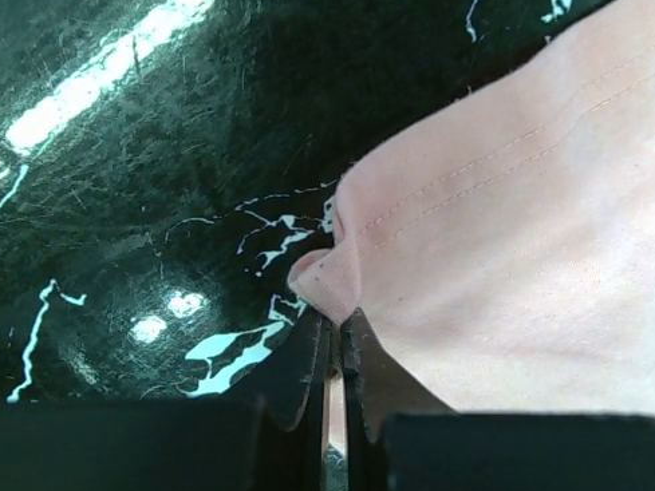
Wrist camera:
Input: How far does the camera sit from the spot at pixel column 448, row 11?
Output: Maybe 131 mm.
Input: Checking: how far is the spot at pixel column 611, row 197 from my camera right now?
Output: About 148 mm.
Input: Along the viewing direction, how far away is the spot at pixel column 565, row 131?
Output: 141 mm, roughly.
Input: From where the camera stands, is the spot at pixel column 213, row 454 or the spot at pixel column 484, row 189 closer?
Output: I'd say the spot at pixel column 213, row 454.
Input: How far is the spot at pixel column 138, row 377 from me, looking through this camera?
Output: 155 mm or so.
